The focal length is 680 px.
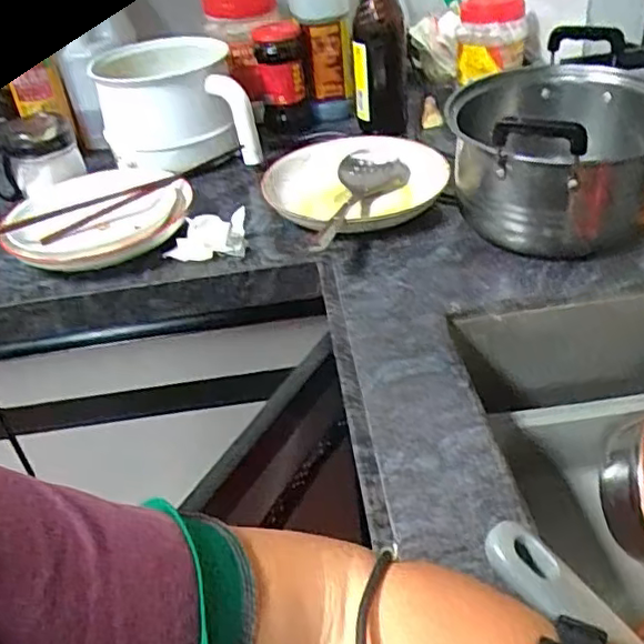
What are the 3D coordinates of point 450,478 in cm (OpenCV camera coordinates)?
(8.4, 10.3, 44.7)

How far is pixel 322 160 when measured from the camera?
0.818 metres

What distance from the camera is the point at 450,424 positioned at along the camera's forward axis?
1.584 ft

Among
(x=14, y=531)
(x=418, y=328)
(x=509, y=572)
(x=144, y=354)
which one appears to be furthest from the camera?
(x=144, y=354)

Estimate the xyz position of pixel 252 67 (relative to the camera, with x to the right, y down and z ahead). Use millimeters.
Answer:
(-99, -362, 965)

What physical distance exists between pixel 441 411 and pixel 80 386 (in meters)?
0.459

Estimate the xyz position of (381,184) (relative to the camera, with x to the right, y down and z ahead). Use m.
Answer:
(0.068, -0.156, 0.774)

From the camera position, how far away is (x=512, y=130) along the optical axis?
556mm

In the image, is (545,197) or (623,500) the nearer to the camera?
(623,500)

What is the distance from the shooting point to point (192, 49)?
86.9 cm

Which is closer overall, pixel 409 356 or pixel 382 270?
pixel 409 356

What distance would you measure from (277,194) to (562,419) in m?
0.429

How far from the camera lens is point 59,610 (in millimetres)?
230

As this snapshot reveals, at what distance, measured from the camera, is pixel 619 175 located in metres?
0.599

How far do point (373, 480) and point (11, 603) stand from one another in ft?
0.873

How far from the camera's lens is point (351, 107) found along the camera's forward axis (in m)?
0.985

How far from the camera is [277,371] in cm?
78.7

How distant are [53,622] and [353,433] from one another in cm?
28.0

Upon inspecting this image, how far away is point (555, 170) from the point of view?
1.866 feet

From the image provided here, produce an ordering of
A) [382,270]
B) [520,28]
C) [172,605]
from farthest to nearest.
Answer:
[520,28] > [382,270] > [172,605]

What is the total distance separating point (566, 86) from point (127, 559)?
0.645 meters

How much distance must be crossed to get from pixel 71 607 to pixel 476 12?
3.024 ft
